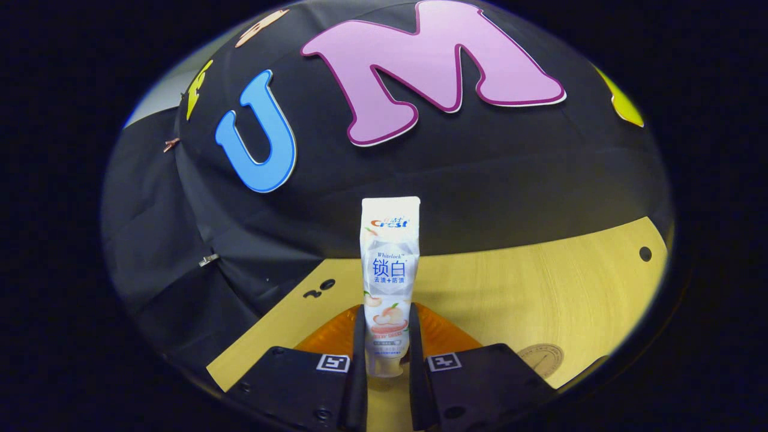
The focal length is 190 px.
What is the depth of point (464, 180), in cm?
29.6
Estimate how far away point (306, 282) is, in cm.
51.8
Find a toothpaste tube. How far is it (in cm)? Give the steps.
Pixel: (390, 213)
Edge pixels: (363, 286), (413, 287)
Size in pixels = sqrt((413 - 363)^2 + (287 - 286)^2) = 50 px
Real size: about 3.1 cm
Depth = focal length * real size / size in pixels = 190 * 3.1 / 50 = 11.8 cm
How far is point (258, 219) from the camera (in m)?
0.514
